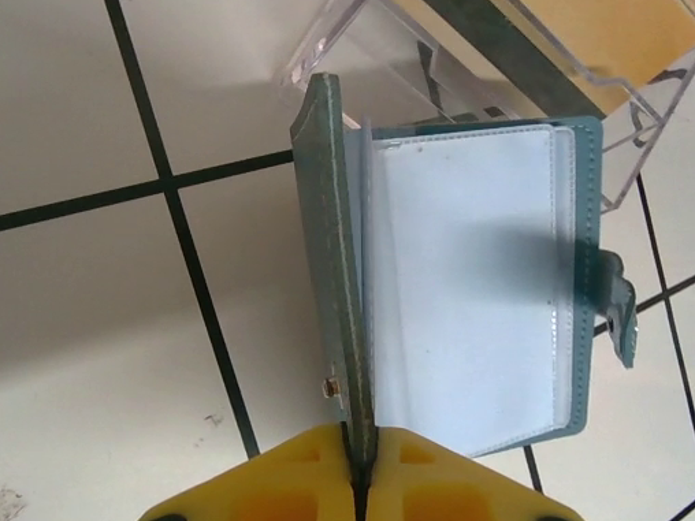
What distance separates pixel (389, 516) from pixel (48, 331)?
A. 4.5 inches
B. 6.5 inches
A.
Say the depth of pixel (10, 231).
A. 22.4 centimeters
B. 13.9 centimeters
B.
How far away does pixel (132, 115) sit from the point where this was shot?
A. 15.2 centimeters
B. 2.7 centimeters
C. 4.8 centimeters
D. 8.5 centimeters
A.
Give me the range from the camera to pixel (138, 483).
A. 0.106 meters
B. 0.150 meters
B.
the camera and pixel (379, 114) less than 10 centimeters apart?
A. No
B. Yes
A.
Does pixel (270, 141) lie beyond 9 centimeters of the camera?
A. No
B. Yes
B.
